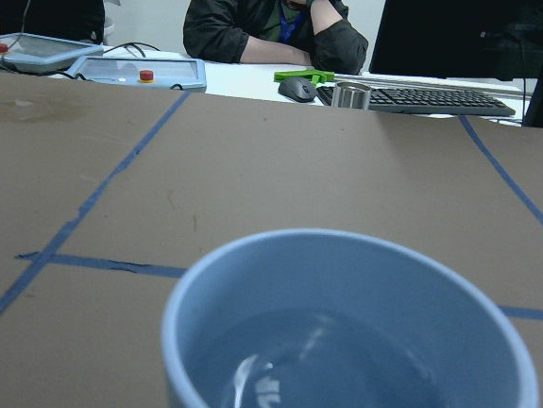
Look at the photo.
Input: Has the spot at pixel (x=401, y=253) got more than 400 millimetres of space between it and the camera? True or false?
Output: False.
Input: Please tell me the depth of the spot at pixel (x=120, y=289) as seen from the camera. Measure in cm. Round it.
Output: 28
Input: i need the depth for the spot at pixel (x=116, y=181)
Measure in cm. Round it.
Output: 40
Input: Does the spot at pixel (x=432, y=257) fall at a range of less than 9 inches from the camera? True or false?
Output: False.
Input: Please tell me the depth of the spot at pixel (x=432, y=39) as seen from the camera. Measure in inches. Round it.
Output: 27
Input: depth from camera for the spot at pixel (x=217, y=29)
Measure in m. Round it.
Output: 1.20
